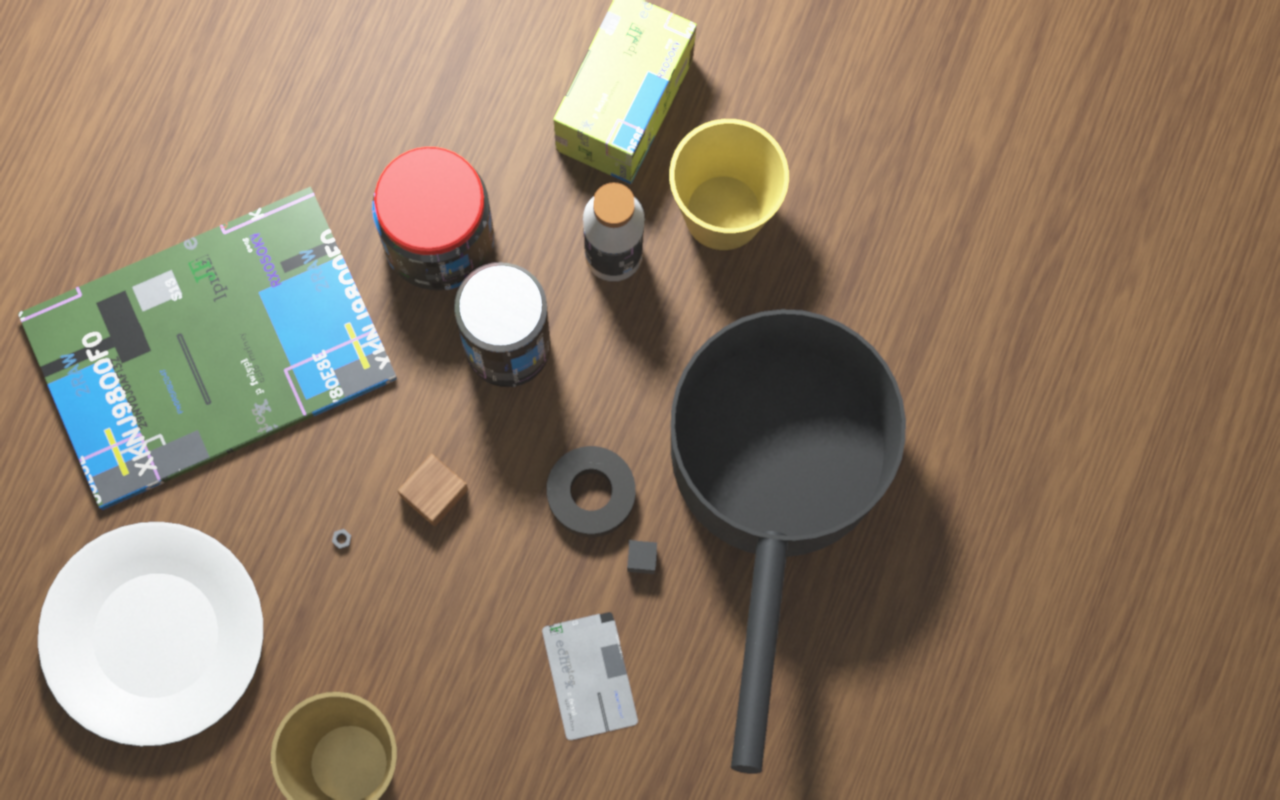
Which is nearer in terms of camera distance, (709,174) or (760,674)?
(760,674)

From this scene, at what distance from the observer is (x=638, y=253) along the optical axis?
1.740m

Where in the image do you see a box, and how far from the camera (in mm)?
[624,87], 1737 mm

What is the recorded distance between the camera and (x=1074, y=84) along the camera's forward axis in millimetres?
1819

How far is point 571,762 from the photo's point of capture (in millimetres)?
1698

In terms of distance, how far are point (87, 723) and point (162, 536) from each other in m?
0.146

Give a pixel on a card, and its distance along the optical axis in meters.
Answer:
[589, 675], 1.711 meters

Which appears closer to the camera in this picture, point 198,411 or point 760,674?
point 760,674

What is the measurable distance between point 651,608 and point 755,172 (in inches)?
13.49

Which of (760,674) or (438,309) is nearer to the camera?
(760,674)

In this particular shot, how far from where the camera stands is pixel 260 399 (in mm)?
1743

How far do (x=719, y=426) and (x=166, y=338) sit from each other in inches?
16.77

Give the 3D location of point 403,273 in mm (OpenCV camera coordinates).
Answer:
(-180, -96, 1750)

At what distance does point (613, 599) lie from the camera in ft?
5.659

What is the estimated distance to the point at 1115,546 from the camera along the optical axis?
1738 millimetres

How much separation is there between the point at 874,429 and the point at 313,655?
45.5cm

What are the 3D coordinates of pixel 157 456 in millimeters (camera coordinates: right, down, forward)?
(-363, 42, 1732)

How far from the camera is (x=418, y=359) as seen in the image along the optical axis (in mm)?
1763

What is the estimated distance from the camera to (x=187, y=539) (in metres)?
1.711
